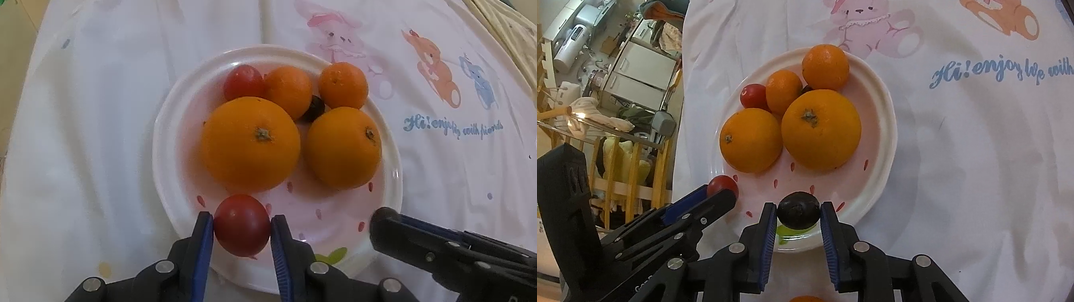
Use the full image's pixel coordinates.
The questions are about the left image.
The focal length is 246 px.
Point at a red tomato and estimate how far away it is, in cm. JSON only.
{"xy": [243, 231], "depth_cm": 11.5}
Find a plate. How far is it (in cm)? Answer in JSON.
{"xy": [176, 127], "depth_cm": 16.2}
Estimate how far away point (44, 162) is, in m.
0.14
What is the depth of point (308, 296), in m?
0.07
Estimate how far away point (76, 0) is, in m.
0.20
